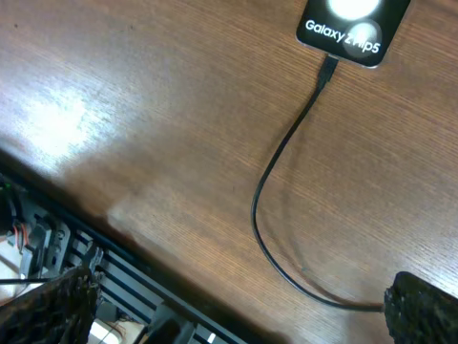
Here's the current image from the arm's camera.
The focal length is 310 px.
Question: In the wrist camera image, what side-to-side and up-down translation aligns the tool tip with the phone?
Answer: Right by 7.8 cm / up by 7.3 cm

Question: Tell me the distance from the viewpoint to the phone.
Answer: 23.5 cm

